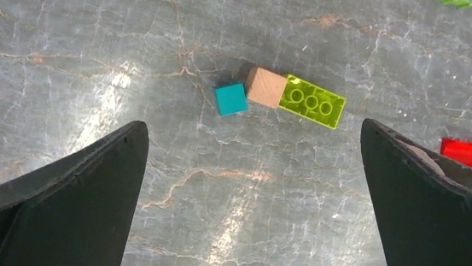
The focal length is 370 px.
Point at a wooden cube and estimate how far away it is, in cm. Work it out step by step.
Location: (265, 83)
Endpoints: (246, 81), (282, 93)
Size in the image = sqrt((282 - 246)^2 + (93 - 81)^2) = 38 px
Physical size ≈ 3.5 cm
Distance = focal length * physical size / size in the image = 370 * 3.5 / 38 = 34.1 cm
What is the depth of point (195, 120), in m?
0.344
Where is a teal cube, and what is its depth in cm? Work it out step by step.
Location: (230, 94)
Endpoints: (217, 103), (245, 96)
Size in the image = sqrt((245 - 217)^2 + (103 - 96)^2) = 29 px
Physical size ≈ 2.5 cm
Distance = focal length * physical size / size in the image = 370 * 2.5 / 29 = 31.9 cm
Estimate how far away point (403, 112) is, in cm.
40.1
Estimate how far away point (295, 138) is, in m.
0.369
